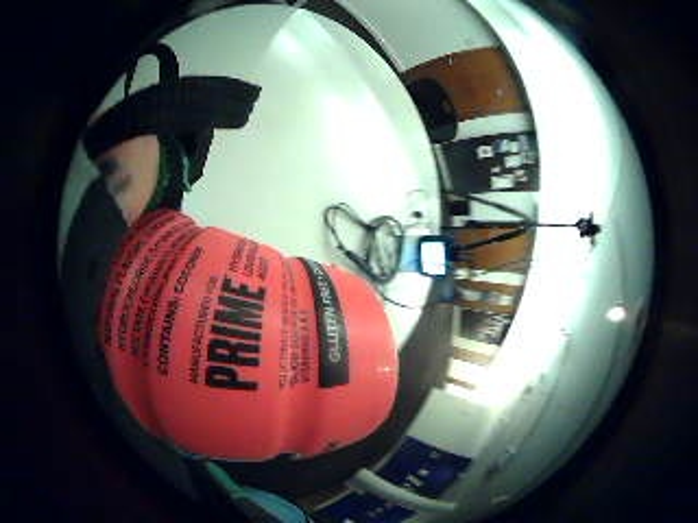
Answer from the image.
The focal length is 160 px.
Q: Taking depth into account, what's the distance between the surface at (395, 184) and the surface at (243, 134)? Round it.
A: 16 inches
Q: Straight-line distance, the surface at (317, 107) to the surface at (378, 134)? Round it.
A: 9 inches
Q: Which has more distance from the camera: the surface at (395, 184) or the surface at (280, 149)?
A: The surface at (395, 184)
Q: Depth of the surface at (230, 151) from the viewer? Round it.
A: 7 inches
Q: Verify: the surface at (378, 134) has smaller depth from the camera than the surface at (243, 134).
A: Nope
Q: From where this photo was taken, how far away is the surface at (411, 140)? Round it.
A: 23 inches
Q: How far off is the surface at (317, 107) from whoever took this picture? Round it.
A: 10 inches
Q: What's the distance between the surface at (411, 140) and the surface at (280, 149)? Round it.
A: 23 inches
